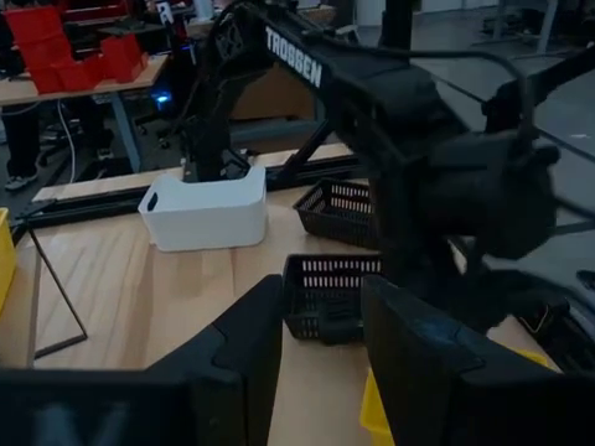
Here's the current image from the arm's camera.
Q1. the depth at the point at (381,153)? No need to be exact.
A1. 0.3 m.

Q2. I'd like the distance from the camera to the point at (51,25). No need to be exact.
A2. 2.2 m.

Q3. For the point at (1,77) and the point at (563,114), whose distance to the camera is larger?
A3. The point at (563,114).

